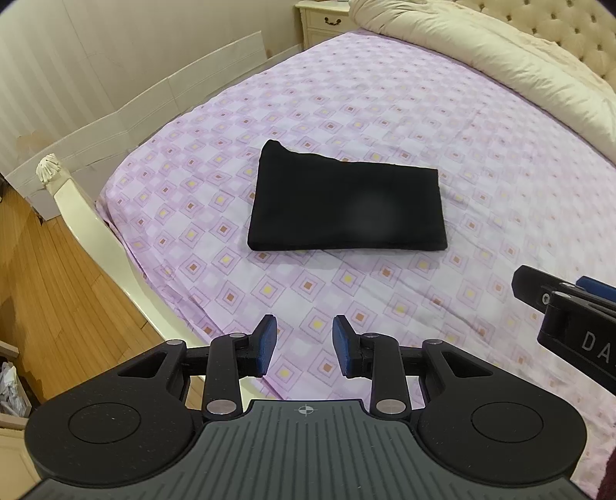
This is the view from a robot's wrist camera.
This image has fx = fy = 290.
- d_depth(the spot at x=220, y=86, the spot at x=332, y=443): 51.9 inches
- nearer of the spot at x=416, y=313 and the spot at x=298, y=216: the spot at x=416, y=313
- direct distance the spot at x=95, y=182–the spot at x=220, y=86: 35.2 inches
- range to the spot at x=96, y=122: 38.4 inches
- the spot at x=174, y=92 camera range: 46.1 inches
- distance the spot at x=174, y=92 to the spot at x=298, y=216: 49.2 inches
